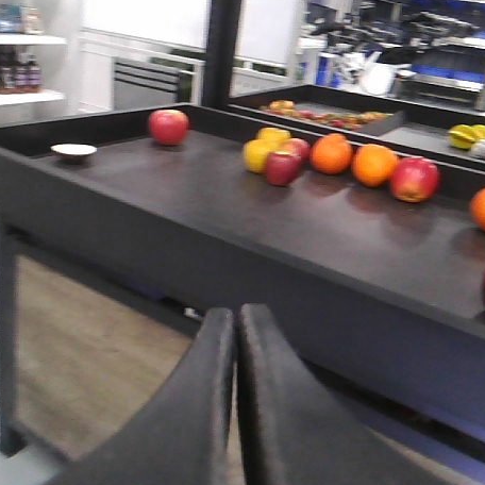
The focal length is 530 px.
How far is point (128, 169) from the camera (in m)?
1.11
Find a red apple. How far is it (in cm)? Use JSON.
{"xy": [414, 182], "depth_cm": 110.4}
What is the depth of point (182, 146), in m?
1.35
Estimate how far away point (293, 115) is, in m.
1.78
